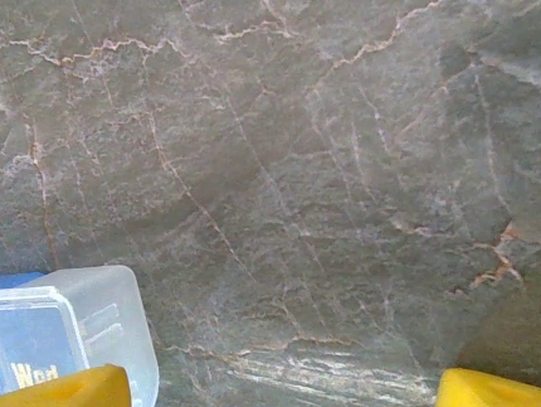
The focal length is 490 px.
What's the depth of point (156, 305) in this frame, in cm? About 11.8cm
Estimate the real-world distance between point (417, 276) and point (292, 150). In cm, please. About 3.3cm
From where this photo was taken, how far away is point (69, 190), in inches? About 4.8in
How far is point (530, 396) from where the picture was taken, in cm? About 7.6cm
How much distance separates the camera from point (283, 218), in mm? About 98mm
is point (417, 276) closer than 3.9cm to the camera Nope
